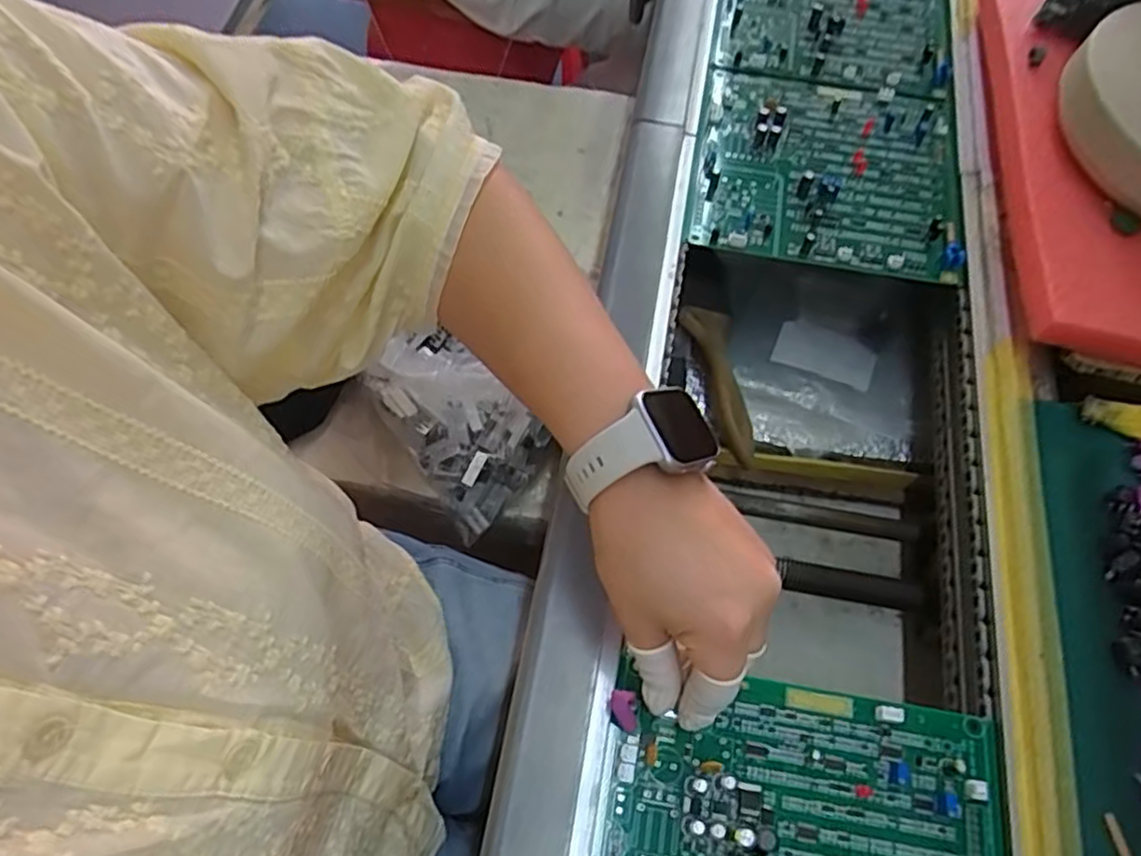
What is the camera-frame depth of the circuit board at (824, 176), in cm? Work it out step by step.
Edges: (696, 159), (959, 195)
Real span across the line of sight ≈ 19.0 cm
Span in pixels = √((959 − 696)² + (195 − 159)²) = 265 px
Focal length ≈ 690 px
Depth = focal length × real span / span in pixels = 690 × 19.0 / 265 = 49.5 cm
